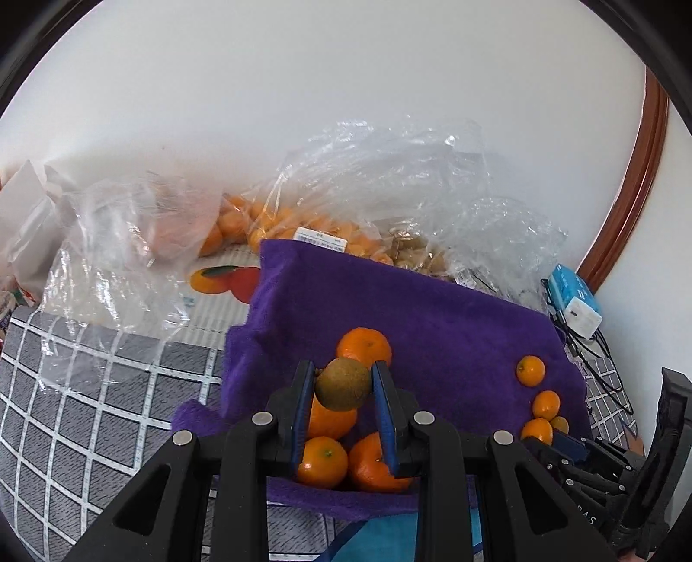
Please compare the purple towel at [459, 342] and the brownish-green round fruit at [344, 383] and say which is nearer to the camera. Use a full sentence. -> Looking at the purple towel at [459, 342] and the brownish-green round fruit at [344, 383], what sits nearer the lens is the brownish-green round fruit.
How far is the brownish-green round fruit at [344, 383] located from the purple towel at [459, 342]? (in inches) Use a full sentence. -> In the real scene, the brownish-green round fruit at [344, 383] and the purple towel at [459, 342] are separated by 7 in, point to point.
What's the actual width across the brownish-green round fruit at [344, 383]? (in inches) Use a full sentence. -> For the brownish-green round fruit at [344, 383], the width is 1 in.
